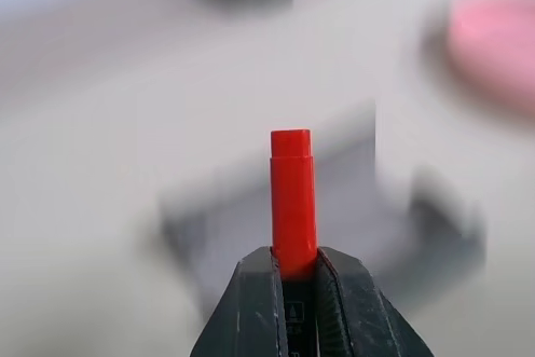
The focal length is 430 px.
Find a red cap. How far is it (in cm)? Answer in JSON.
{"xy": [293, 227], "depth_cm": 9.5}
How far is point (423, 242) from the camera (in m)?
0.267
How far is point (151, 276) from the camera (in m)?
0.255
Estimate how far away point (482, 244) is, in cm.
26.5
